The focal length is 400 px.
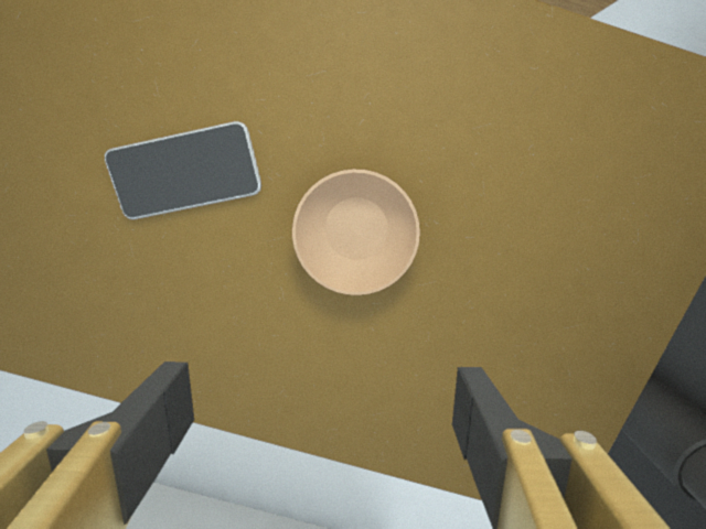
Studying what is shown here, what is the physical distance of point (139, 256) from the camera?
1.442ft

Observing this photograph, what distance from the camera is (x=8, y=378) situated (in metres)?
1.27

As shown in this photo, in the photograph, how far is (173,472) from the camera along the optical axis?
1346 mm

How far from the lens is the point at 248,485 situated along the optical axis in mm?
1351

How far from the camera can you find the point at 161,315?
1.498ft

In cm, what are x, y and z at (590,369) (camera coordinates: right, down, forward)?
(27.3, 12.1, 45.8)

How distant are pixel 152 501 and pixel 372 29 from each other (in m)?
1.50

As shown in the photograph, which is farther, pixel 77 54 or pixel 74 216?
pixel 74 216

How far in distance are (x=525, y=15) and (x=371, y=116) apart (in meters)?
0.17

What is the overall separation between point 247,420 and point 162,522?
1.07m

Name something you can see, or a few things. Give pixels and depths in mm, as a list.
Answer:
- phone [184,170]: 406 mm
- bowl [355,231]: 422 mm

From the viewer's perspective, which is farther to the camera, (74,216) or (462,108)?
(74,216)

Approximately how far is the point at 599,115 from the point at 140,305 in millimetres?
523

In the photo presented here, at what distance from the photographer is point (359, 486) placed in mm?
1339

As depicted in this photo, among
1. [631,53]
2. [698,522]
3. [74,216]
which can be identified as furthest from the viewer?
[698,522]

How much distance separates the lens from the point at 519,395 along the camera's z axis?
0.47 m

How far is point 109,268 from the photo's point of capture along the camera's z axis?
0.44m

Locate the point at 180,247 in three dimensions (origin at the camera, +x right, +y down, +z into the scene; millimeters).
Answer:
(-188, -19, 436)
